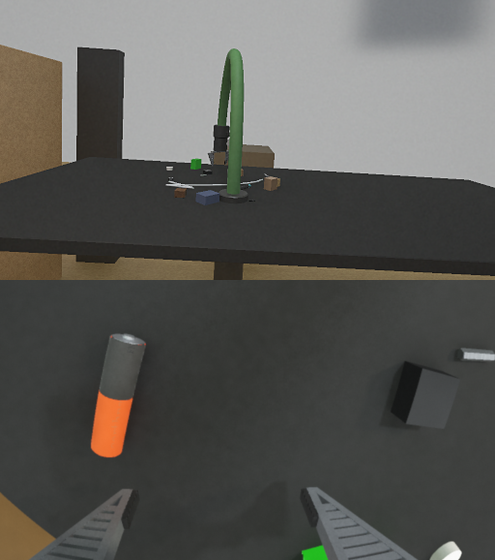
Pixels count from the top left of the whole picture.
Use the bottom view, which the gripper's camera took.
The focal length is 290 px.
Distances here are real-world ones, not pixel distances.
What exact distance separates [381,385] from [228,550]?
0.122 meters

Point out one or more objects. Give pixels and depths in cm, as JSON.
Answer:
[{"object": "block", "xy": [424, 395], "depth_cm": 11.1}, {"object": "cap", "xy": [445, 556], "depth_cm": 17.6}, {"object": "battery", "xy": [116, 393], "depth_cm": 9.9}]

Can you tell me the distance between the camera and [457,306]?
110 mm

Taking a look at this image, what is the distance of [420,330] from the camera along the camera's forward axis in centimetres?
11.3

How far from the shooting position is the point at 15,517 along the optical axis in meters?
0.779

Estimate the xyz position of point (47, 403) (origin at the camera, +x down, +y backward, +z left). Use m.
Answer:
(-0.007, -0.111, 0.094)

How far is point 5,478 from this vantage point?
12.6cm

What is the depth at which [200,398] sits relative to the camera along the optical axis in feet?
0.386

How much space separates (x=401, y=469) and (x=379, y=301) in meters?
0.091

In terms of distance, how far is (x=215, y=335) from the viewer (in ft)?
0.354

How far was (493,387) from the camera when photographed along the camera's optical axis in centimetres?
13.0

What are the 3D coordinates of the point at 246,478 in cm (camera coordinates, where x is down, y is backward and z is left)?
(2.8, -13.6, 0.0)

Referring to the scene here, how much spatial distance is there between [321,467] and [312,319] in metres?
0.070

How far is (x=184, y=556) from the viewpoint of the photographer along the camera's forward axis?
156mm
